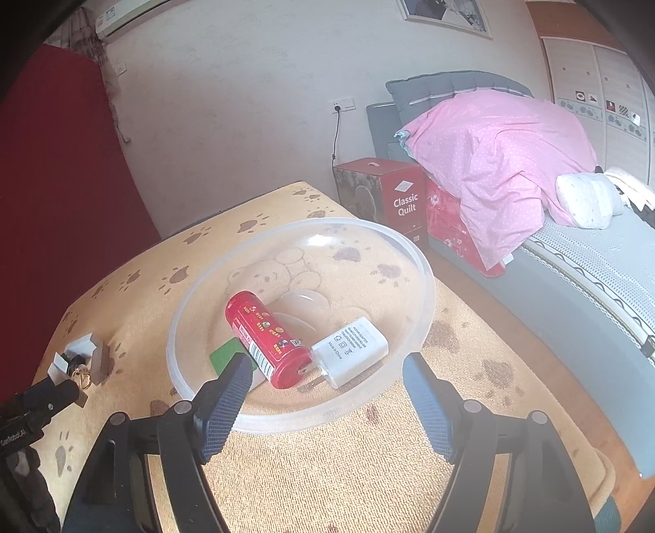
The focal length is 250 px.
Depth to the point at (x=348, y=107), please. The camera is 52.1 inches from the point at (x=348, y=107).
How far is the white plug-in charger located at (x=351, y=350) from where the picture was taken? That's 6.0 inches.
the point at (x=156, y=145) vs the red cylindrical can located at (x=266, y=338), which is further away The point at (x=156, y=145) sits farther back.
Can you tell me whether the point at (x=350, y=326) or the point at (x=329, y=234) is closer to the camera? The point at (x=350, y=326), I think.
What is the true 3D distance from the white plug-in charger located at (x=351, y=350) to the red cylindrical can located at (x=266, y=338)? Roughly 2.3 inches.
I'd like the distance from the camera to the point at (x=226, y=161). Roughly 51.3 inches from the viewpoint.
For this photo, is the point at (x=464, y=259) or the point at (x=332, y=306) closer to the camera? The point at (x=332, y=306) is closest.
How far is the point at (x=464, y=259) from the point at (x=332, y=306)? approx 44.1 inches
